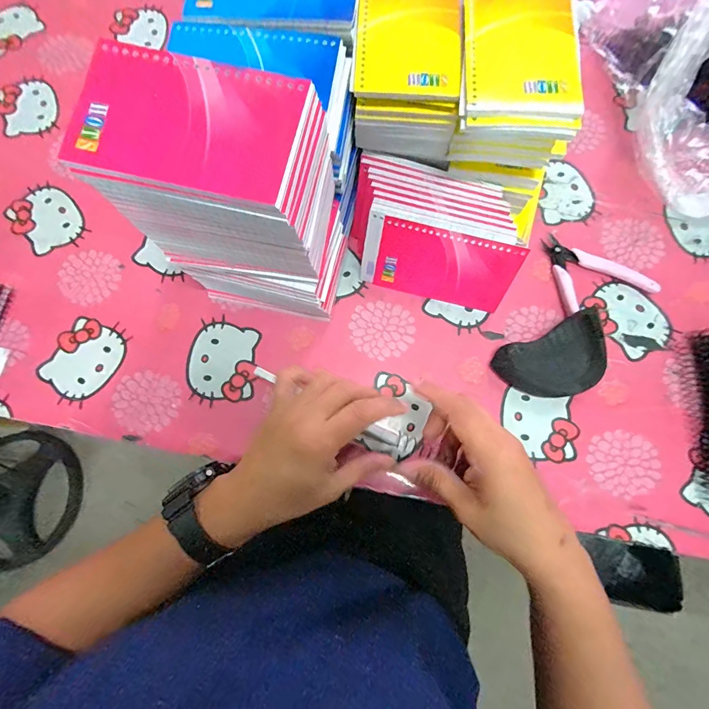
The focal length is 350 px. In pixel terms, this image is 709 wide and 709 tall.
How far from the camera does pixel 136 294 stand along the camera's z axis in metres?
0.374

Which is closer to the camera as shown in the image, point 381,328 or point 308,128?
point 308,128

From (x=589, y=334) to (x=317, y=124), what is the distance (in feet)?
0.987

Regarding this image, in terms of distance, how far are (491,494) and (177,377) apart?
12.04 inches

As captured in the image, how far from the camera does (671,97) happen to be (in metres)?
0.350

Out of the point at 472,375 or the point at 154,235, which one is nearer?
the point at 154,235

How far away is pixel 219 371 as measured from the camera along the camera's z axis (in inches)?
14.15

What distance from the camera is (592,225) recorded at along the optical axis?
0.390m

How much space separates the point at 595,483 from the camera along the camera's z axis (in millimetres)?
335

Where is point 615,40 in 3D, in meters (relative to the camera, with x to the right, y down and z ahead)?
(0.318, -0.383, 0.430)

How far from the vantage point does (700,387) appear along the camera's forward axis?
346mm

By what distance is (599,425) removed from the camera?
0.346 m

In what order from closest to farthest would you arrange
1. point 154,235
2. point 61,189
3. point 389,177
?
point 154,235
point 389,177
point 61,189

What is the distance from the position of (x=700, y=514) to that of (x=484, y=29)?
45.7cm

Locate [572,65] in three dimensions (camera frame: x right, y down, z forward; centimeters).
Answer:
(15.6, -20.8, 25.4)

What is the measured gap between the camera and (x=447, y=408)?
0.242 meters

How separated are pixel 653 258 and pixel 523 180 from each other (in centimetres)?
19.2

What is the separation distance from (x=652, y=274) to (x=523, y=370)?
7.31 inches

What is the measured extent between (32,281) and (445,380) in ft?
1.480

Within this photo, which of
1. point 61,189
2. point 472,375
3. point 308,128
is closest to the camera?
point 308,128

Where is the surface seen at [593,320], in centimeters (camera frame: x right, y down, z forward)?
(22.6, -3.2, 33.3)

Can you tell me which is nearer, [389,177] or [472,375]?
[389,177]

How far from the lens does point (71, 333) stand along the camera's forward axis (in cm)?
36.7
